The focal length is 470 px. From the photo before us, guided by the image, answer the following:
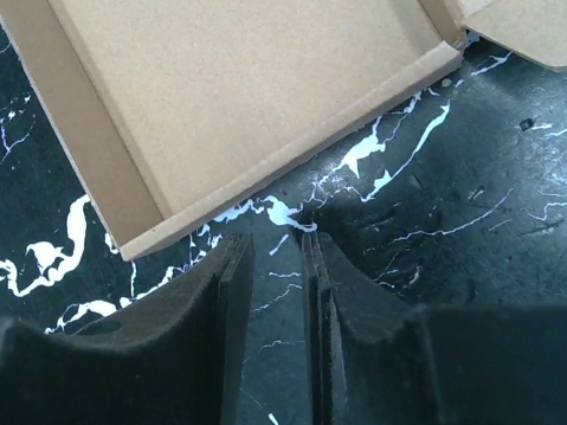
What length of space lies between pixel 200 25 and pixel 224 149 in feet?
0.16

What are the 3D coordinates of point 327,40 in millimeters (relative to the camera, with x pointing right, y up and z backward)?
(15, 60, -159)

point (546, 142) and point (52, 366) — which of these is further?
point (546, 142)

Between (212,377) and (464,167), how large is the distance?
105 millimetres

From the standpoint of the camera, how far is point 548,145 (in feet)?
0.46

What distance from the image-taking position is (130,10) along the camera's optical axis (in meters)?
0.19

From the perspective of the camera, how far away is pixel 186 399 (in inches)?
2.74

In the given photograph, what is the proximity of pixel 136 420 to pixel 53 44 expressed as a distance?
0.18 meters

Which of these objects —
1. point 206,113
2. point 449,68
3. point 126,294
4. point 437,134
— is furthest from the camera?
point 126,294

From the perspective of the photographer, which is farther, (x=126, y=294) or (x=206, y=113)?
(x=126, y=294)

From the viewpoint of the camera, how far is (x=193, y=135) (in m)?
0.18

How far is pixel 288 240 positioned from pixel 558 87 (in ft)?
0.34

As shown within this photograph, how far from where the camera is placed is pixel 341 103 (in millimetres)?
160

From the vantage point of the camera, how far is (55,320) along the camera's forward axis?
9.28 inches

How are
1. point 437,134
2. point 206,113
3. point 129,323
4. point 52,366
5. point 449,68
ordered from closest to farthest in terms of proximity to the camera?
point 52,366 < point 129,323 < point 449,68 < point 437,134 < point 206,113

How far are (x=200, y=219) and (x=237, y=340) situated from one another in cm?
5.0

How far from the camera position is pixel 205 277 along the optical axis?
103 millimetres

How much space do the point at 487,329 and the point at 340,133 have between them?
11.2 centimetres

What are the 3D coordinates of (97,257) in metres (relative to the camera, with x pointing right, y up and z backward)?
(-0.086, -0.021, -0.218)

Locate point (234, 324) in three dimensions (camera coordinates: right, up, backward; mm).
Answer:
(-12, -28, -119)

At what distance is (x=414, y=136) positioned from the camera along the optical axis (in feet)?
0.51

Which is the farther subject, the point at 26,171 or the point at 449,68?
the point at 26,171

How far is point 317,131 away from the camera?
135 millimetres
